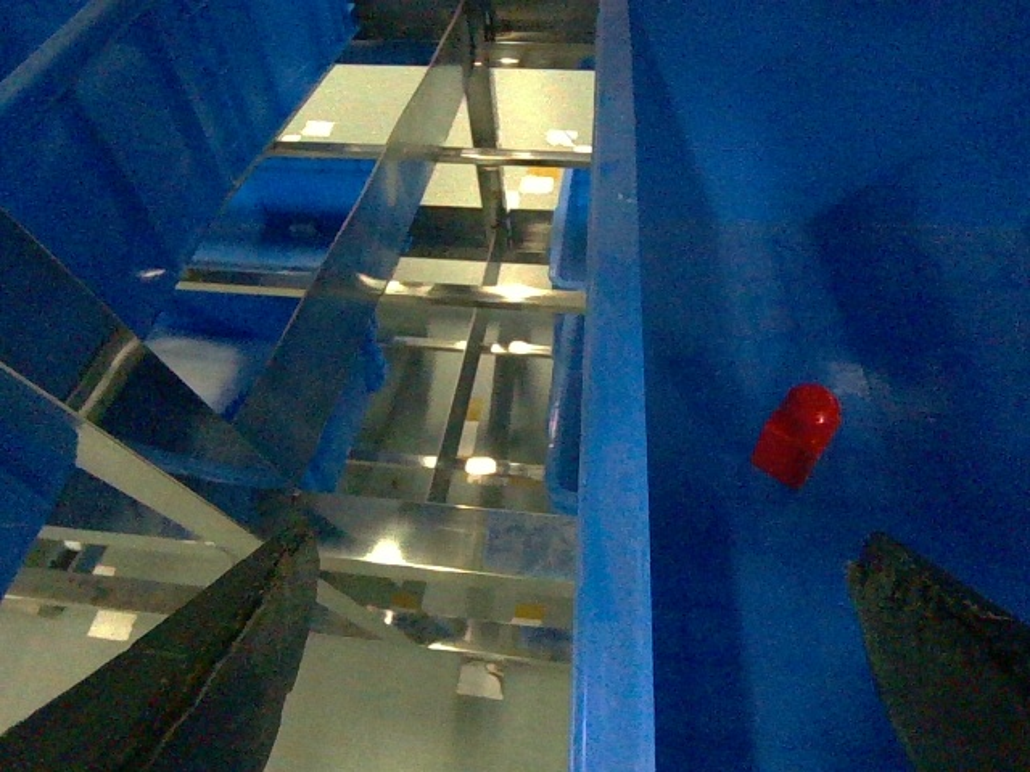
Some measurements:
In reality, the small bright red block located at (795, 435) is 3 centimetres wide.
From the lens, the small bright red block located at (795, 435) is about 33 centimetres away.
